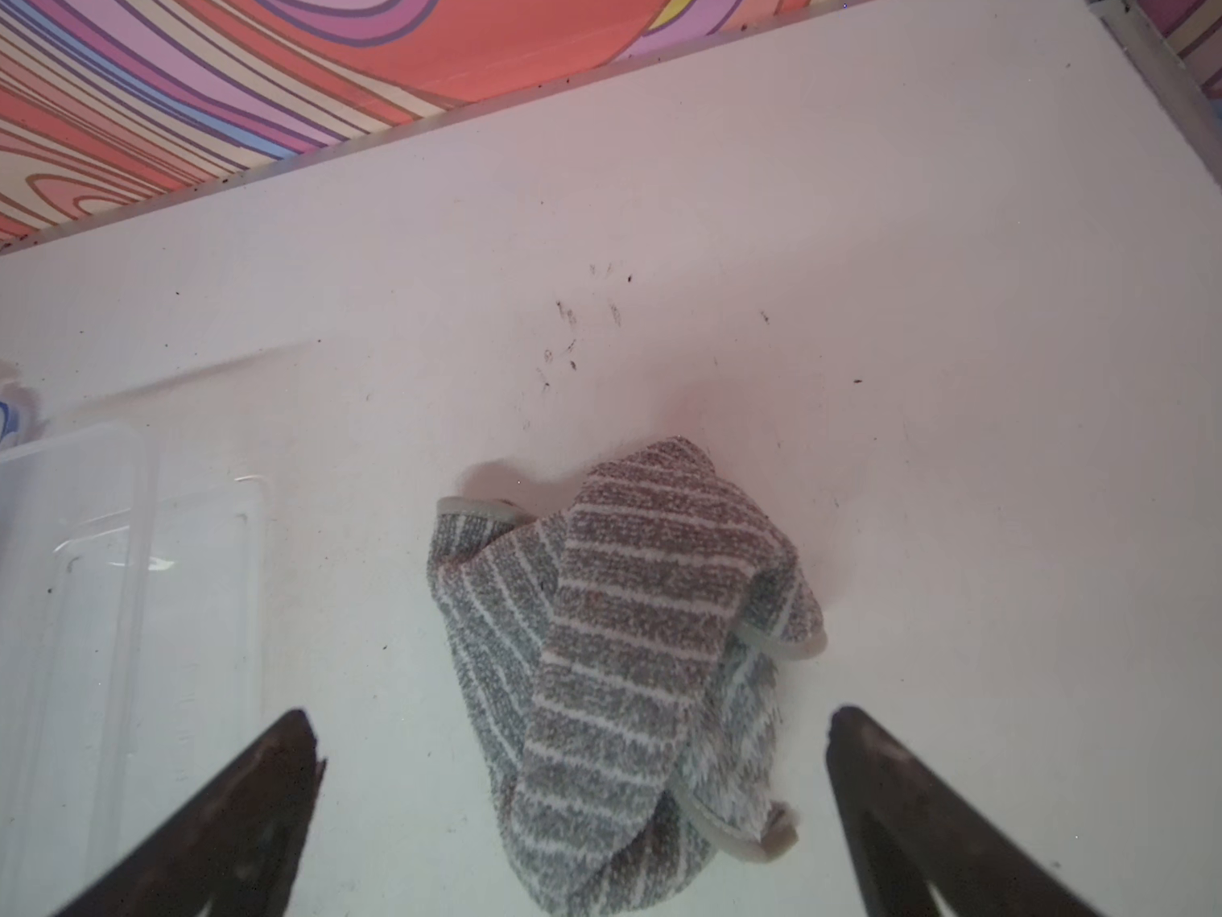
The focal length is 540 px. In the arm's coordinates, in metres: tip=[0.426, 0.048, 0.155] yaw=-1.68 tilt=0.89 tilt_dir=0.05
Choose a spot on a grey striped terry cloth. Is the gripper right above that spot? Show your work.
Grey striped terry cloth: pixel (623, 613)
Going straight down, the gripper lands at: (619, 719)
Offset right in the picture ≈ 0.002 m
Offset up in the picture ≈ 0.028 m
Picture right, in the arm's axes = (cos(yaw), sin(yaw)) = (cos(-1.68), sin(-1.68)) = (-0.109, -0.994)
Picture up, in the arm's axes = (-sin(yaw), cos(yaw)) = (0.994, -0.109)
Move = offset right * picture right + offset up * picture up = 0.002 * (-0.109, -0.994) + 0.028 * (0.994, -0.109) = (0.028, -0.005) m
Goal = tip + move = (0.426, 0.048) + (0.028, -0.005) = (0.454, 0.043) m
Distance to move = sqrt(0.028^2 + (-0.005)^2) = 0.028 m
Lined up (within 0.02 m)? 0.028 >= 0.02, so no
